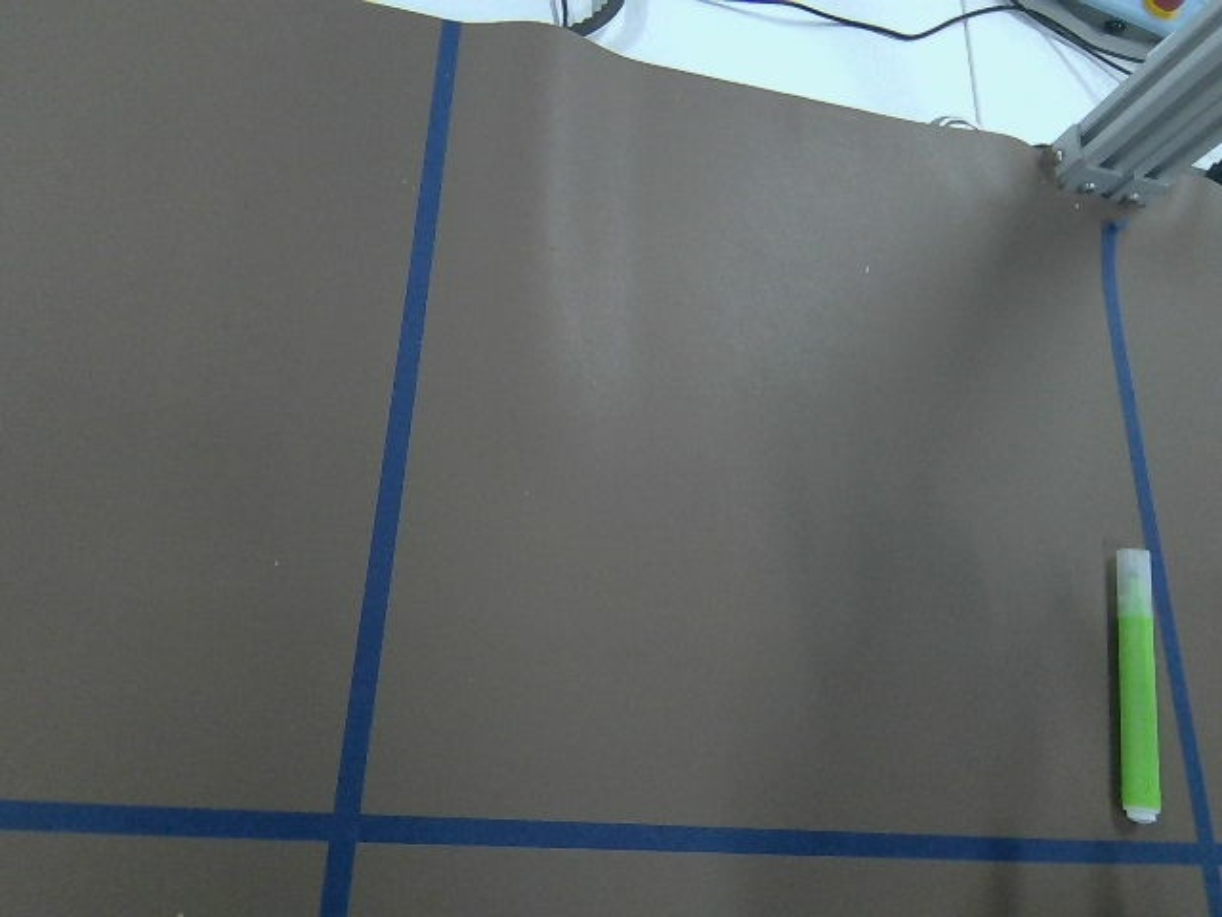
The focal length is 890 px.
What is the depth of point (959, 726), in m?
0.414
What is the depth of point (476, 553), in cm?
38.5
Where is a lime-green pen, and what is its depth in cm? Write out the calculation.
Position in the image: (1135, 602)
Edge pixels: (1135, 550), (1141, 822)
Size in pixels = sqrt((1141 - 1135)^2 + (822 - 550)^2) = 272 px
Physical size: about 13.5 cm
Distance from the camera = focal length * physical size / size in pixels = 890 * 13.5 / 272 = 44.2 cm
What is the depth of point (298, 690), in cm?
35.0
